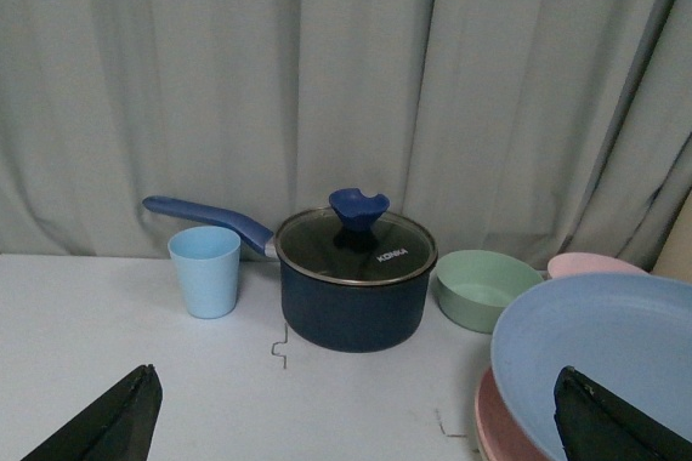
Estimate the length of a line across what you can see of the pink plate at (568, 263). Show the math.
True size ≈ 9.6 cm
Edges: (547, 265), (624, 261)
Size in pixels = √((624 − 547)² + (265 − 261)²) = 77 px
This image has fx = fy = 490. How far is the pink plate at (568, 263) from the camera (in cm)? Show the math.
Distance = focal length × true size ÷ size in pixels = 490 × 9.6 ÷ 77 = 61.1 cm
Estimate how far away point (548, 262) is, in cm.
61.9
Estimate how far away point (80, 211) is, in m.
0.596
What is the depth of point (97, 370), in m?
0.476
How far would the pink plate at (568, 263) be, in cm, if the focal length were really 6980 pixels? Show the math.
Distance = focal length × true size ÷ size in pixels = 6980 × 9.6 ÷ 77 = 870.2 cm
